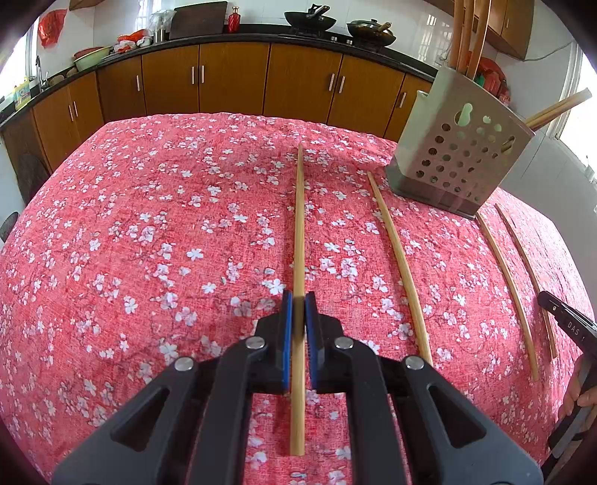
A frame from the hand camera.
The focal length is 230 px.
<question>Is the camera closer to point (368,95) than to point (443,82)? Reply YES or NO.</question>
<answer>NO.</answer>
<question>Is the camera closer to point (438,232) than to point (339,237)? Reply YES or NO.</question>
<answer>NO.</answer>
<question>Is the camera closer to point (225,95) than to point (306,250)? Reply YES or NO.</question>
<answer>NO.</answer>
<question>How far from the camera would you say point (270,245) is? [inches] Round it.</question>
<answer>6 in.</answer>
